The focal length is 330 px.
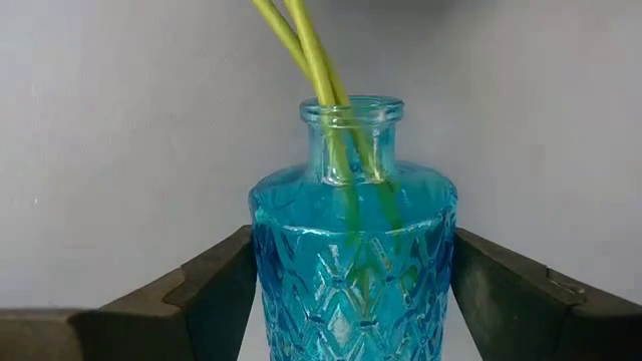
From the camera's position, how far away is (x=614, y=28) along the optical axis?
13.6 cm

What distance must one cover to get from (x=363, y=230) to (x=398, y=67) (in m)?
0.08

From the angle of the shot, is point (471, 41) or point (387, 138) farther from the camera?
point (471, 41)

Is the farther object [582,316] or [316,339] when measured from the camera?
[316,339]

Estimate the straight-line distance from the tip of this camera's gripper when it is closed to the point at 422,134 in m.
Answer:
0.06

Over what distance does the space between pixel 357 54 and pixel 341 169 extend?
0.06m

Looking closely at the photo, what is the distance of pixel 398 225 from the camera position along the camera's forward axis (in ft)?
0.26

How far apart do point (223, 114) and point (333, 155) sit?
0.212ft

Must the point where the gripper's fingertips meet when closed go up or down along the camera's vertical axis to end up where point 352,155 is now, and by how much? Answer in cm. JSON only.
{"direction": "up", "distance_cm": 2.7}

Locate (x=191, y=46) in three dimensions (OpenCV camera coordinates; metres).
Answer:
(-0.052, -0.053, 0.125)

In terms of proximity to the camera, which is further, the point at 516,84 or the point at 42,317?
the point at 516,84

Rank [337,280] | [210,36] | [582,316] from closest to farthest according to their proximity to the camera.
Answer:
[582,316] → [337,280] → [210,36]

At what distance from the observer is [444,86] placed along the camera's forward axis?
136 millimetres

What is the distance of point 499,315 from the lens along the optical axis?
0.08 metres

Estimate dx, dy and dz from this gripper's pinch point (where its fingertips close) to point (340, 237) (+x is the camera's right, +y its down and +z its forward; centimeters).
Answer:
(-0.6, -0.6, -3.2)

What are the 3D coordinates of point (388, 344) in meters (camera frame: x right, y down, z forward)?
(0.017, 0.043, 0.086)

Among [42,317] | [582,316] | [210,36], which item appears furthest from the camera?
[210,36]

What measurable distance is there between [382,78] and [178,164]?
3.64 inches

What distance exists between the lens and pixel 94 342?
0.04 meters

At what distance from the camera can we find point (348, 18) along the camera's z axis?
127mm

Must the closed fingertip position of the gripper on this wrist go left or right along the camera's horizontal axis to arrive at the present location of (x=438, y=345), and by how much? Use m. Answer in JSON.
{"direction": "right", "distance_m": 0.025}

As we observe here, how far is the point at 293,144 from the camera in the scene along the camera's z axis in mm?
137

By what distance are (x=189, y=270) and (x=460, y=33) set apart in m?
0.13

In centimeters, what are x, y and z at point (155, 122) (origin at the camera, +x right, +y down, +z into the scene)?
(-6.8, -2.5, 13.1)

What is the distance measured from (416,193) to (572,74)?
0.358 ft

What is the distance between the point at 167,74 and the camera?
0.13 meters

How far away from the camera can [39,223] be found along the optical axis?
0.452 feet
